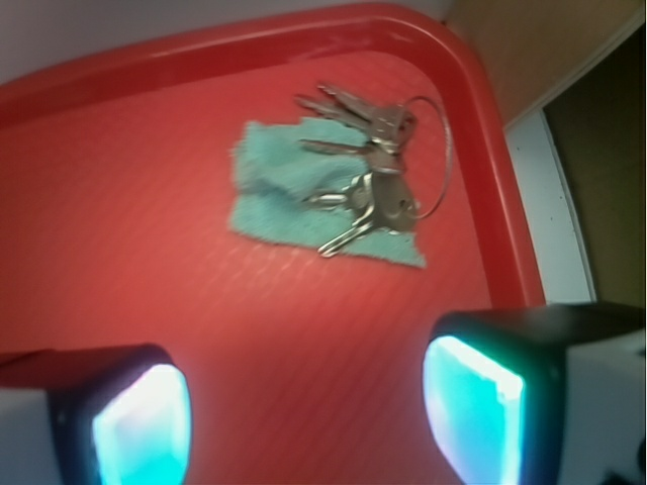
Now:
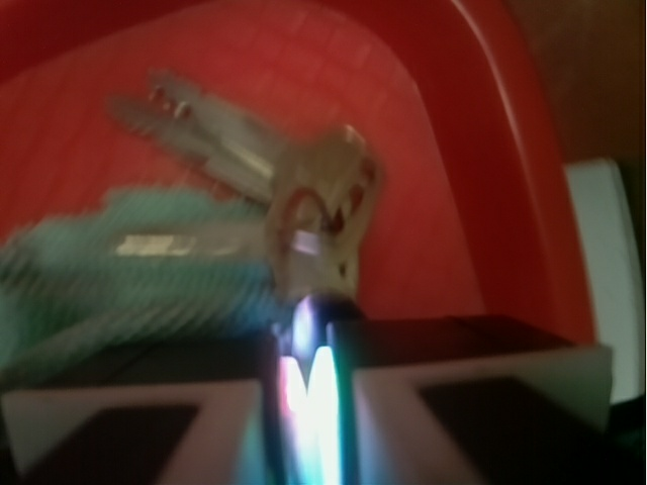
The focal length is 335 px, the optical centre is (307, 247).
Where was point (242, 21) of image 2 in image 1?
[365, 61]
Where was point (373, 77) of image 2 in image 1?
[421, 89]
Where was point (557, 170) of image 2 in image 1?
[502, 125]
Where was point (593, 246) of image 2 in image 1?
[547, 192]
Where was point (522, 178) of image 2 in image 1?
[485, 128]
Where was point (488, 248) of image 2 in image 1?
[472, 168]
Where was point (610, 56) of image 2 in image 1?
[517, 71]
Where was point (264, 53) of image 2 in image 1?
[373, 74]
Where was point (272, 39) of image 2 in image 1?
[377, 70]
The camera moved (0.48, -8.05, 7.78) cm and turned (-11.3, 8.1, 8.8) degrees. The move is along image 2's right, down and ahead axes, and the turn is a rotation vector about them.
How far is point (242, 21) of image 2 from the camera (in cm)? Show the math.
In image 1: (365, 61)
Lens distortion: too large to triangulate
Depth by eye ≈ 7.4 cm
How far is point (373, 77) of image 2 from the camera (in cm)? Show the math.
In image 1: (421, 89)
Lens distortion: small
With the camera's turn undone = (421, 89) rotated by (11.3, -8.1, -8.8) degrees = (349, -8)
Shift in y = -8 - 77 = -85 px
Pixels from centre = -8 - 247 = -255 px
Depth = (focal length × move down - pixels from centre × move ahead) / shift = (335 × (-8.05) - (-255) × 7.78) / (-85) = (-2696.75 - (-1983.9)) / (-85) = -712.85 / (-85) = 8.4 cm
